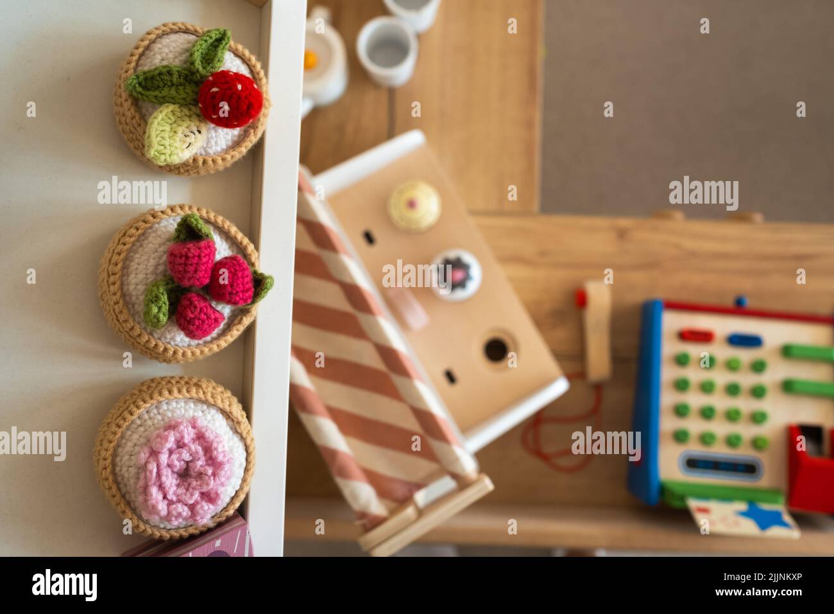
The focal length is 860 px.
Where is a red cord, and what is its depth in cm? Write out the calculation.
Pixel: (543, 420)
Edge pixels: (537, 458), (601, 384)
Span in the image = sqrt((601 - 537)**2 + (458 - 384)**2) = 98 px
Physical span ~ 8.1 cm
Depth = focal length * physical span / span in the image = 860 * 8.1 / 98 = 71.1 cm
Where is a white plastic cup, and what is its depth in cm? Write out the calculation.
Pixel: (388, 51)
Edge pixels: (378, 17), (397, 87)
Span in the image = sqrt((397 - 378)**2 + (87 - 17)**2) = 73 px
Physical span ~ 5.9 cm
Depth = focal length * physical span / span in the image = 860 * 5.9 / 73 = 69.5 cm
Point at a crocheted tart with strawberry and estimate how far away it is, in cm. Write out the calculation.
Pixel: (180, 283)
Edge pixels: (99, 289), (270, 277)
Span in the image = sqrt((270 - 99)**2 + (289 - 277)**2) = 171 px
Physical span ~ 7.7 cm
Depth = focal length * physical span / span in the image = 860 * 7.7 / 171 = 38.7 cm
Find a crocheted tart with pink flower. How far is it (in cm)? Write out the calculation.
Pixel: (178, 464)
Edge pixels: (130, 503), (230, 422)
Span in the image = sqrt((230 - 130)**2 + (503 - 422)**2) = 129 px
Physical span ~ 5.7 cm
Depth = focal length * physical span / span in the image = 860 * 5.7 / 129 = 38.0 cm
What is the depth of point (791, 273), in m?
0.720
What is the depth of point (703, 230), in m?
0.726
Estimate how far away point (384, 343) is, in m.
0.553
